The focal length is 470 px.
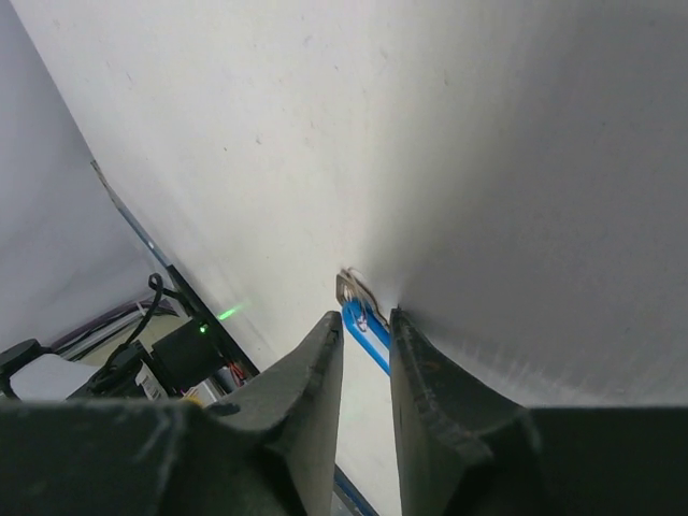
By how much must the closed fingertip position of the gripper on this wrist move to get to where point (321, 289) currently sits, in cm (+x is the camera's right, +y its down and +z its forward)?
(-1.6, -0.7, 3.5)

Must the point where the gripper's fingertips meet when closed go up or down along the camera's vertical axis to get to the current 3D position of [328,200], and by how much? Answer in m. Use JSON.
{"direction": "up", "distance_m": 0.036}

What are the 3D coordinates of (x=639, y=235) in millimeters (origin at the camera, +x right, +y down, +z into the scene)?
(42, -3, 64)

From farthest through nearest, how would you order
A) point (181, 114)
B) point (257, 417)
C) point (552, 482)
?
point (181, 114)
point (257, 417)
point (552, 482)

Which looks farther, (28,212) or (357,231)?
(28,212)

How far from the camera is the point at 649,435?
30 mm

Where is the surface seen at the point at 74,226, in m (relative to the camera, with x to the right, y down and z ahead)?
(-0.380, -0.045, 0.675)

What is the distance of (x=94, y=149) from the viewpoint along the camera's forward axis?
0.532m

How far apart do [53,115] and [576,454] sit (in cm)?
67.5

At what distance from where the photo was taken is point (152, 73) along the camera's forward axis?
21.5 cm

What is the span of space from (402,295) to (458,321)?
0.022m

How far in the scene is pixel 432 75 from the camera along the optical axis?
3.18 inches

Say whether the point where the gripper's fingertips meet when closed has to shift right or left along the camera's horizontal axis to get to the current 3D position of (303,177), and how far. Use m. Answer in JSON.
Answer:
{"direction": "left", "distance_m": 0.020}

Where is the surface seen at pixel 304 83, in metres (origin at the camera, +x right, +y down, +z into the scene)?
(-0.010, -0.043, 0.116)

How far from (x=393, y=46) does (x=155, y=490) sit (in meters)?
0.079

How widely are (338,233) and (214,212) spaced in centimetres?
13.2

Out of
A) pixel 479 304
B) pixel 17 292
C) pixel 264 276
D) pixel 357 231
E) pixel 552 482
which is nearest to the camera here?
pixel 552 482

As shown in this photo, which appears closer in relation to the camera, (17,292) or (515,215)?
(515,215)

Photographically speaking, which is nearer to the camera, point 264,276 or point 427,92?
point 427,92

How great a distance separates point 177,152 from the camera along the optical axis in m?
0.249

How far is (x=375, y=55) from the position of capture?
90 millimetres

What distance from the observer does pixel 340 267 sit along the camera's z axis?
0.159m

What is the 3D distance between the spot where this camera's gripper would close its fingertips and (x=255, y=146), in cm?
7.0

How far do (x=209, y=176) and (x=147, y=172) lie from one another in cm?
15.1

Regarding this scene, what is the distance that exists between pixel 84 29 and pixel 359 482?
0.341m

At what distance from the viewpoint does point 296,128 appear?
5.19 inches

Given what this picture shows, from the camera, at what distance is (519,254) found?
0.086 meters
